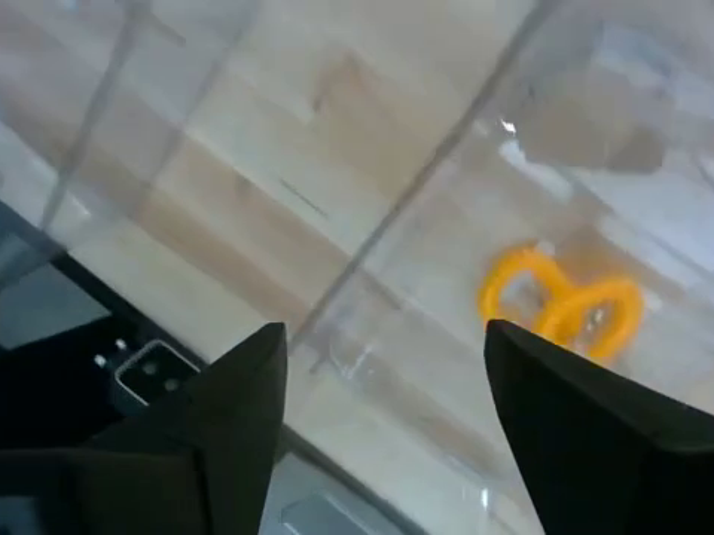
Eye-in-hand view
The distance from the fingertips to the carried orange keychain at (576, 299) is 14cm.
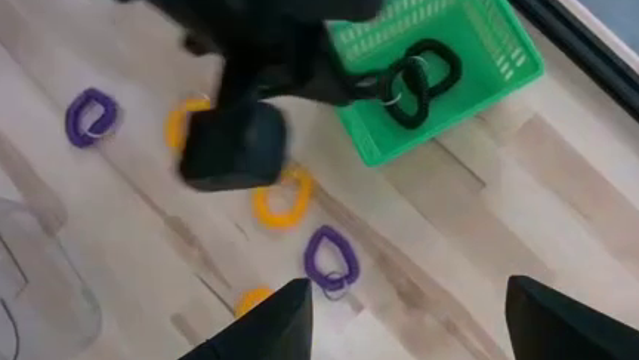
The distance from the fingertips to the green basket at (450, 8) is 37cm.
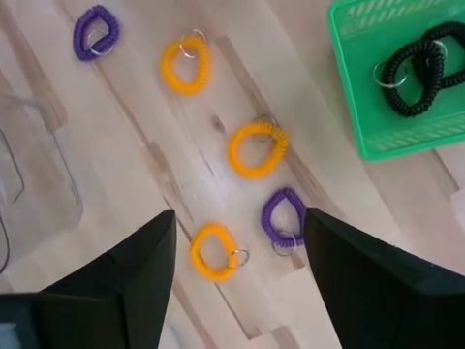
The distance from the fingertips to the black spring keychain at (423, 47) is 23cm.
